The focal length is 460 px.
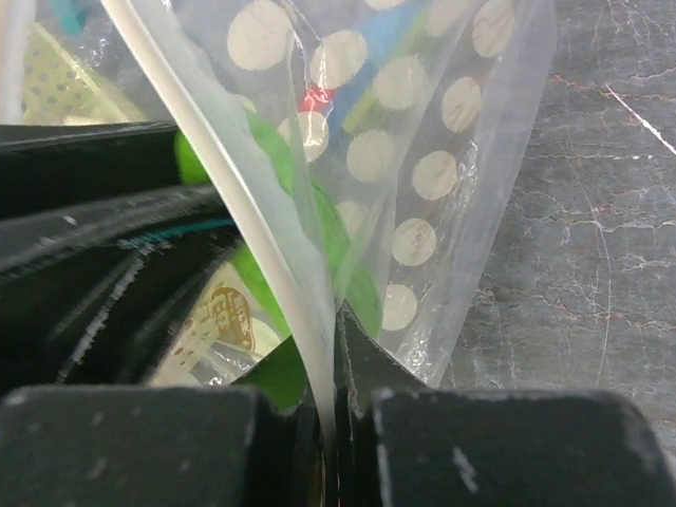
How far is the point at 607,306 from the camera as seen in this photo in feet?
0.849

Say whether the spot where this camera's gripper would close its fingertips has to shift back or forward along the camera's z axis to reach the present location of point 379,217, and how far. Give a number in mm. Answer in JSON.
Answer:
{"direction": "forward", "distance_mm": 94}

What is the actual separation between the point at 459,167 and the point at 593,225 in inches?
3.34

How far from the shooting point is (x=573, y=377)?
0.259m

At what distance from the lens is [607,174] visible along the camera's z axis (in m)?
0.271

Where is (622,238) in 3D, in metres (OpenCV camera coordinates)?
(0.164, -0.009, 0.262)

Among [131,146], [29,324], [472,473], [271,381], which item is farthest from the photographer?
[131,146]

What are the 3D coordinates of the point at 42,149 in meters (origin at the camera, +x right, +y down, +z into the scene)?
(-0.078, -0.028, 0.119)

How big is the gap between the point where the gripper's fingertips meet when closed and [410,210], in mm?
124

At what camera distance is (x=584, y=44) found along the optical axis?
11.34 inches

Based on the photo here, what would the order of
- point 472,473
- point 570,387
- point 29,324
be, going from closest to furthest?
point 472,473
point 29,324
point 570,387

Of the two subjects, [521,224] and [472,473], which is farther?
[521,224]

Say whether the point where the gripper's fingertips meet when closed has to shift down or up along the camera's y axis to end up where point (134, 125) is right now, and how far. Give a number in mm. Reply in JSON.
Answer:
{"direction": "up", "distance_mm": 55}

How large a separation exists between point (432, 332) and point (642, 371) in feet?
0.375

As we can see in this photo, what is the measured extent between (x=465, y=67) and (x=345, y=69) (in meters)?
0.088

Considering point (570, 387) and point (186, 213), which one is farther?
point (570, 387)

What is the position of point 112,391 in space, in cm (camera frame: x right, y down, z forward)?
(-1.7, 1.0, 3.4)

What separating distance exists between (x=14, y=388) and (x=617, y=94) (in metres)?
0.325

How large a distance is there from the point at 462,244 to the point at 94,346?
22.2 cm

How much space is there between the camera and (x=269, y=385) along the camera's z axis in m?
0.080

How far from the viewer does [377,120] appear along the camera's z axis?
24.4cm

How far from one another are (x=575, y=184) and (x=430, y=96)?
10.3 cm

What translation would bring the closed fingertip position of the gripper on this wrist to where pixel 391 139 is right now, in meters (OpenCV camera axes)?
(0.032, -0.079, 0.100)

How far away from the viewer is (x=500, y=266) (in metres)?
0.284

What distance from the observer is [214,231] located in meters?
0.122

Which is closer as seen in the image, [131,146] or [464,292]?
[131,146]

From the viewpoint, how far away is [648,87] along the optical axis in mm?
271
